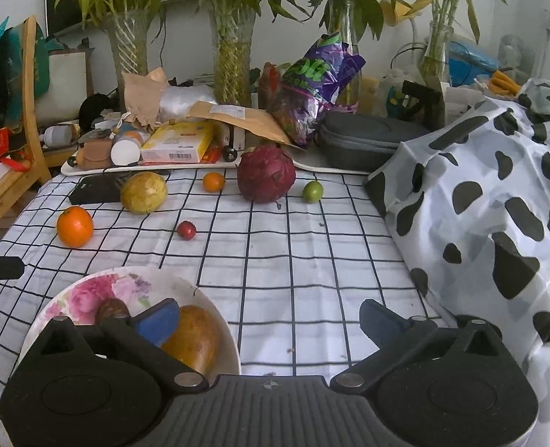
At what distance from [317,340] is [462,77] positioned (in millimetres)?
1033

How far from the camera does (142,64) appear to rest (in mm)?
474

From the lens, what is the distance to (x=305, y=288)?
259mm

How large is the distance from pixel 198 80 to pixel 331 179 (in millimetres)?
684

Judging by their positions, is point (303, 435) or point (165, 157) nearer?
point (303, 435)

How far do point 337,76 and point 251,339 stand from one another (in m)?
0.423

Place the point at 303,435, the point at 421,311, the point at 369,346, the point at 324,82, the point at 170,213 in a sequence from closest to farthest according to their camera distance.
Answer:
the point at 303,435, the point at 369,346, the point at 421,311, the point at 170,213, the point at 324,82

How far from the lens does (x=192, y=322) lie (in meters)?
0.178

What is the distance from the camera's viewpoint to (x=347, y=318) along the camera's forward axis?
0.235 metres

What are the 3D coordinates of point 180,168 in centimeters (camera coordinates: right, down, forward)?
(-15.3, -9.1, 42.5)

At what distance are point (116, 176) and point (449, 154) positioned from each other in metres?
0.498

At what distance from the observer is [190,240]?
12.13 inches

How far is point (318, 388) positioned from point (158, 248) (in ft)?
0.926

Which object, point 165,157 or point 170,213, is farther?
point 165,157

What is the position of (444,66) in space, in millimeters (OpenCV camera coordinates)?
(384, -362, 463)

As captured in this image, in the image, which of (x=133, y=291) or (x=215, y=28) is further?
(x=215, y=28)

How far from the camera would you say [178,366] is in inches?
2.35

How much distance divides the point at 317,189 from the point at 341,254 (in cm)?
10.4

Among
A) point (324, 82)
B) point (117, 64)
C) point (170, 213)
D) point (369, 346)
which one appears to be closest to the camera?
point (369, 346)

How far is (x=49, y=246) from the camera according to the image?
0.284 meters

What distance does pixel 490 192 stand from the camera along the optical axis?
270 millimetres

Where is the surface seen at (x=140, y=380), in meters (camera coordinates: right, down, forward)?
(-0.031, 0.036, 0.050)

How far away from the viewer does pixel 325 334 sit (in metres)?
0.222
